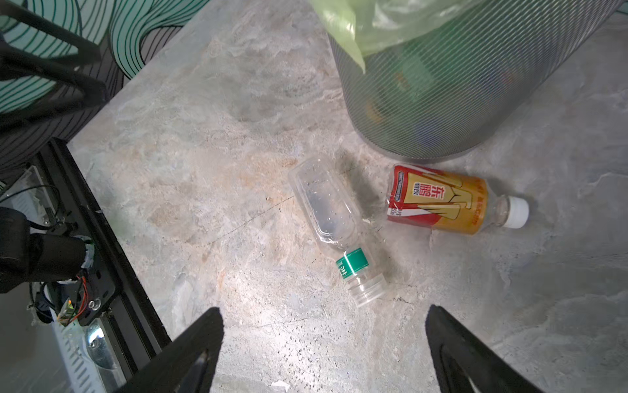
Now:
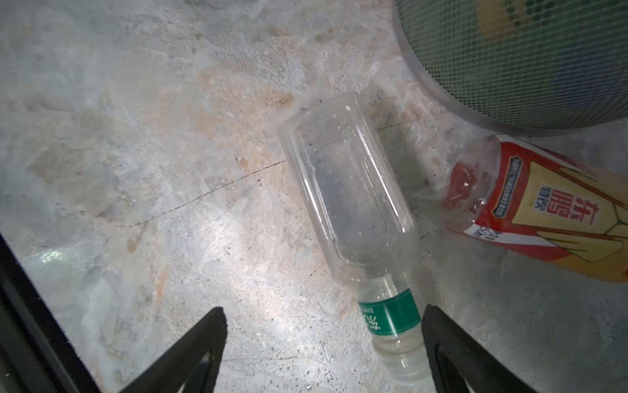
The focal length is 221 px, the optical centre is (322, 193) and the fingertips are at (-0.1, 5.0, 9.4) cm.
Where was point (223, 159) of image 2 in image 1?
[259, 199]
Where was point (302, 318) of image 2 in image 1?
[308, 291]
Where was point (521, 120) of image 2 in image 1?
[416, 155]
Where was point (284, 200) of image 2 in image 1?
[294, 218]
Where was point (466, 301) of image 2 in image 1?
[411, 267]
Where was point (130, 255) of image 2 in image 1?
[203, 263]
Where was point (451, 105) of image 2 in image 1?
[384, 153]
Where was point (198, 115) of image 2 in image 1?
[244, 177]
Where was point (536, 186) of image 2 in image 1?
[412, 183]
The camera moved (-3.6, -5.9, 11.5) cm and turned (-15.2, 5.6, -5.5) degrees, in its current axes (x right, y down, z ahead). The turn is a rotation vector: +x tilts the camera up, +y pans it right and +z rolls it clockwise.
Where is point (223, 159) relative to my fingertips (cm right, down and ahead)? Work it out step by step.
Match in image 1: (259, 199)
Lens distortion: small, but non-square pixels can throw off triangulation
Estimated depth: about 19.4 cm
Right of the camera: about -8.7 cm
Down from the camera: about -2.8 cm
From the fingertips = (right, down, depth) - fingertips = (-8.7, -2.8, 19.4) - (-0.1, 5.0, 9.4) = (-8.6, -7.8, 10.0) cm
If I closed now, would that point be between the fingertips? no
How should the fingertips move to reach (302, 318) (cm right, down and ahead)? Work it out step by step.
Match in image 1: (308, 291)
Lens distortion: small
Corrected for the turn = (308, 291) rotated by (15.2, -5.6, 5.5) degrees = (282, 225)
Shift in y = 225 - 318 = -93 px
Pixels from centre = 225 - 193 = 32 px
Depth = (focal length * move down - pixels from centre * move ahead) / shift = (221 * (-5.9) - 32 * 11.5) / (-93) = (-1303.9 - 368) / (-93) = -1671.9 / (-93) = 18.0 cm
Right of the camera: about -1.7 cm
Down from the camera: about 9.6 cm
From the fingertips = (right, down, depth) - fingertips = (-1.7, 9.6, 18.0) - (-0.1, 5.0, 9.4) = (-1.6, 4.6, 8.6) cm
If I closed now, would that point be between the fingertips? no
